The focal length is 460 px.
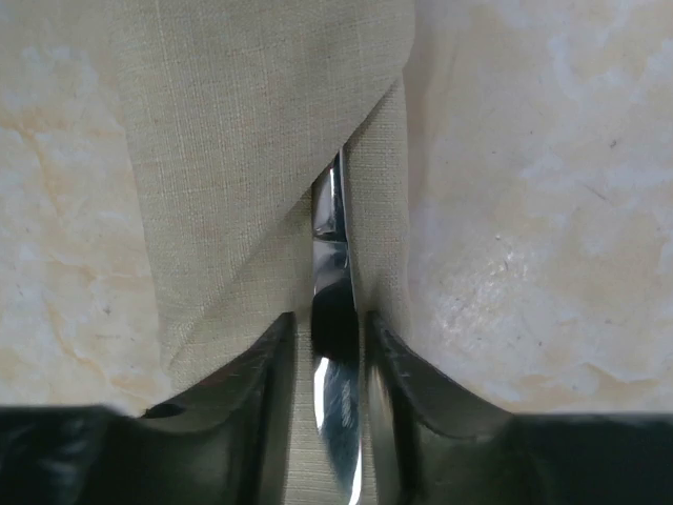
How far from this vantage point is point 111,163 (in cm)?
15.7

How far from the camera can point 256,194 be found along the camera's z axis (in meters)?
0.13

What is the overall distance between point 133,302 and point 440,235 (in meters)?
0.12

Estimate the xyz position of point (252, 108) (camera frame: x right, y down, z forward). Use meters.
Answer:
(-0.022, -0.038, 0.121)

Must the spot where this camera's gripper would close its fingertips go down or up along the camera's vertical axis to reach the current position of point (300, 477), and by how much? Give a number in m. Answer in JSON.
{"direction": "down", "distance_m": 0.060}

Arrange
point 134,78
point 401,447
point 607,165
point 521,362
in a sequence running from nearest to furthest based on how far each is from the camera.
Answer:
point 401,447
point 134,78
point 607,165
point 521,362

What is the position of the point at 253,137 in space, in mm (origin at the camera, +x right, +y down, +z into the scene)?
(-22, -31, 123)

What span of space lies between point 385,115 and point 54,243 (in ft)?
0.42

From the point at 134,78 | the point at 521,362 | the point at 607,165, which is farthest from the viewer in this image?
the point at 521,362

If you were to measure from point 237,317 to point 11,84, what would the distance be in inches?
4.26

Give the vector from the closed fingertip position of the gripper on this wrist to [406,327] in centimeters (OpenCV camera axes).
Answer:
(2.6, 0.4, 0.7)

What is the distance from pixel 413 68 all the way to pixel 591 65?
0.06m

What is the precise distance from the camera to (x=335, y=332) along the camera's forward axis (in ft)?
0.48

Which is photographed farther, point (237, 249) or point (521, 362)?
point (521, 362)

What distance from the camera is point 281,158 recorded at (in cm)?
12.3

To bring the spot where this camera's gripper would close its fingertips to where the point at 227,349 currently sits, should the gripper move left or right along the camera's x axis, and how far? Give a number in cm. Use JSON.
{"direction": "left", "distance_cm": 3.8}

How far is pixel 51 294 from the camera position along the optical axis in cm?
17.2

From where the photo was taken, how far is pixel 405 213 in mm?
138

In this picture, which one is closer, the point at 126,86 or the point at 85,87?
the point at 126,86

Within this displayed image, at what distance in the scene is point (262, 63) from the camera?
0.387ft

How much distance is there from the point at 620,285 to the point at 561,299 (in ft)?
0.07

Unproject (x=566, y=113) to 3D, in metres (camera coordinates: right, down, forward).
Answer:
(0.073, -0.044, 0.142)

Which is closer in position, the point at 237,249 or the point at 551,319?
the point at 237,249

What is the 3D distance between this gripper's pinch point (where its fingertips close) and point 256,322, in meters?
0.03

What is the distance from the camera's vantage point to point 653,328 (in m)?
0.16

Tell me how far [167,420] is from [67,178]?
0.424 feet

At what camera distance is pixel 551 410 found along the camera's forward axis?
17.1 cm
